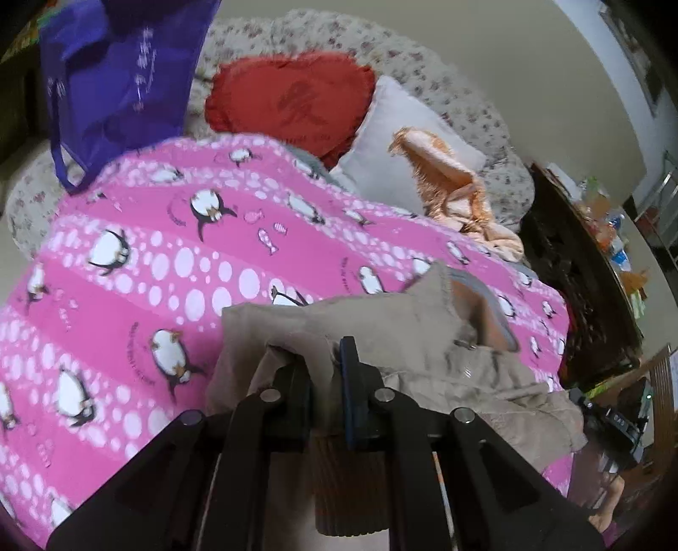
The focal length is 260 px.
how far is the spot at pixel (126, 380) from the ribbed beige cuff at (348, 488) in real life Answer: The distance is about 0.184 m.
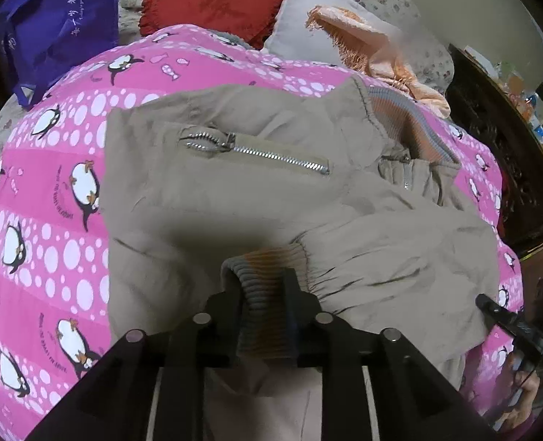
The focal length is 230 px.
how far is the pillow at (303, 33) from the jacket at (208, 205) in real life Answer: The distance is about 0.569 m.
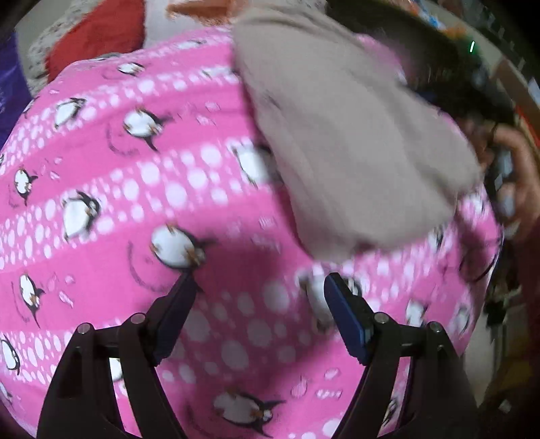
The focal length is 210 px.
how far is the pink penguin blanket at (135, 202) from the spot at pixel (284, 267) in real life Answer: The distance is about 0.140 m.
